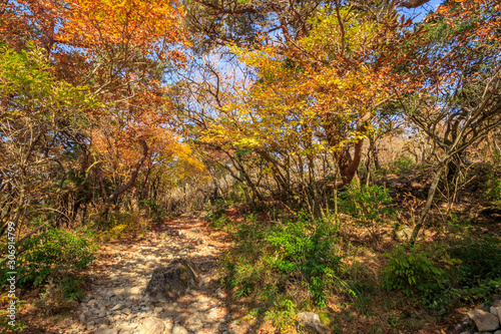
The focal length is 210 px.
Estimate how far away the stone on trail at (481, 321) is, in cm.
260.2
